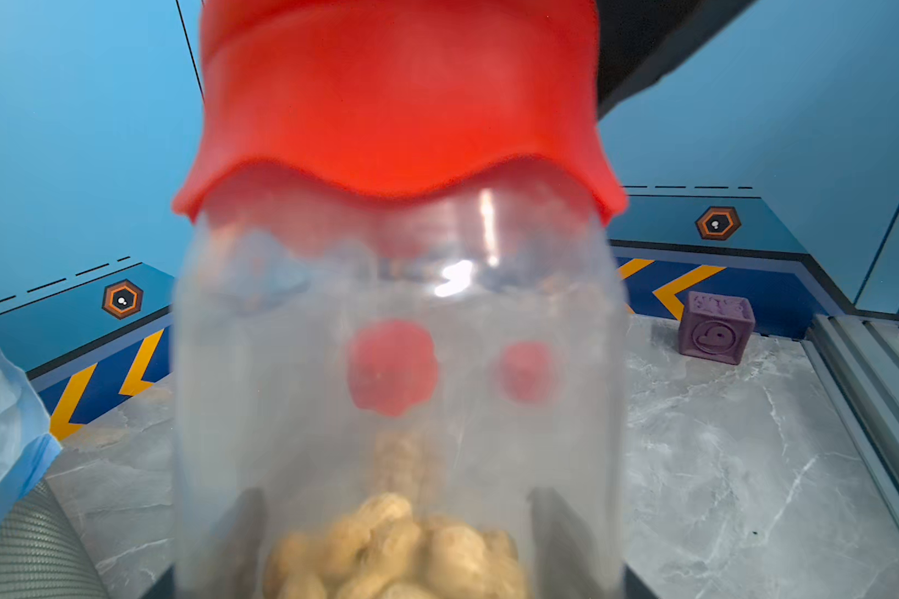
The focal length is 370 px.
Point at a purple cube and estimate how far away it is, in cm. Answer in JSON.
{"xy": [717, 323], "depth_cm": 40.9}
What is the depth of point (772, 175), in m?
0.451
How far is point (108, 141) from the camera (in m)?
0.441
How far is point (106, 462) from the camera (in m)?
0.382
